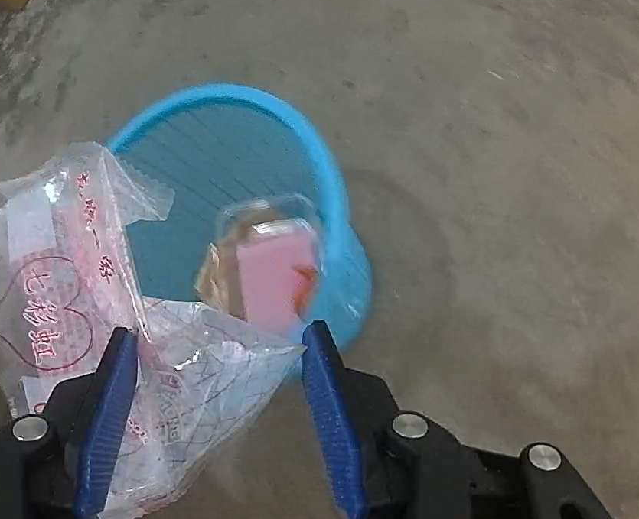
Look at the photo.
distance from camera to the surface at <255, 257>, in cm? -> 48.2 cm
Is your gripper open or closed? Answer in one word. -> Open
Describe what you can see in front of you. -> A round blue basket sits on a grey concrete-like floor, with a clear plastic container and something pink inside it. A crumpled transparent plastic bag with printed writing is at the left, by my gripper's two blue-padded fingers.
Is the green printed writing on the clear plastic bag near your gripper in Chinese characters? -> Yes, but it's red, not green.
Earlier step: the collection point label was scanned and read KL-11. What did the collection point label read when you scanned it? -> KL-11
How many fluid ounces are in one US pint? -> 16 US fluid ounces
